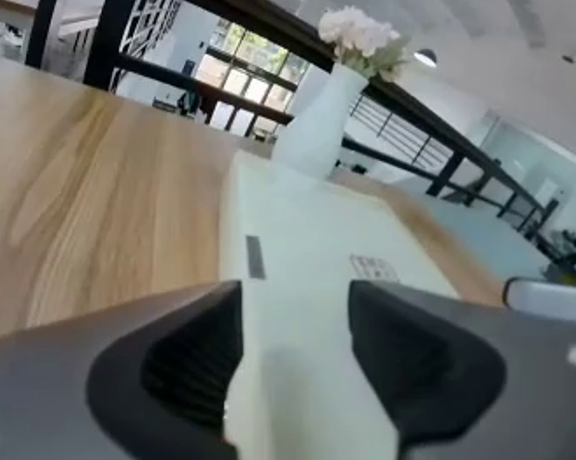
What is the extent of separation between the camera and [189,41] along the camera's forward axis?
17.594 ft

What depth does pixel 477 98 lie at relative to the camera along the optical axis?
4.537m

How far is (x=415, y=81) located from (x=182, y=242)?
710.2 cm

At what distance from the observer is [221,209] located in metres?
0.285

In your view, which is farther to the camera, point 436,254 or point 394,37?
point 436,254

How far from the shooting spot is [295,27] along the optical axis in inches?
18.32

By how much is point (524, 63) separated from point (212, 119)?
7.796 metres

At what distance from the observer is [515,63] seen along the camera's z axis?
3625mm

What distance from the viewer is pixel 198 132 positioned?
401mm

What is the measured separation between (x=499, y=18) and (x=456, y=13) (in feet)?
3.089

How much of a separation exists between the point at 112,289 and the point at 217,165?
229mm

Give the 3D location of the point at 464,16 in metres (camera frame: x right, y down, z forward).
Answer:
(3.663, -4.050, 3.550)

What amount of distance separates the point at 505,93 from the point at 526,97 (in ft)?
1.454

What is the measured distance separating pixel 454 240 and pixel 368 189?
27.8cm

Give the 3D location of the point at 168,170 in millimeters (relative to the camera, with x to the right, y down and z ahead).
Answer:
(-139, -64, 289)

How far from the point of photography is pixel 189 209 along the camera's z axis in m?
0.265

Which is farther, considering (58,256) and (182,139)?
(182,139)

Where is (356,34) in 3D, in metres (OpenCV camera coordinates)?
(0.094, -0.257, 0.282)

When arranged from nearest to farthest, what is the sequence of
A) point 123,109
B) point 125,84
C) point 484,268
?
point 123,109, point 484,268, point 125,84

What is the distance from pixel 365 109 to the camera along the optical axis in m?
6.548

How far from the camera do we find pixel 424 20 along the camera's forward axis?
4.411 m

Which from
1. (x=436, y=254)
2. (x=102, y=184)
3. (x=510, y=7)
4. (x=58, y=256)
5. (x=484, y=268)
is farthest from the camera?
(x=510, y=7)

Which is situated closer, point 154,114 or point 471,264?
point 154,114
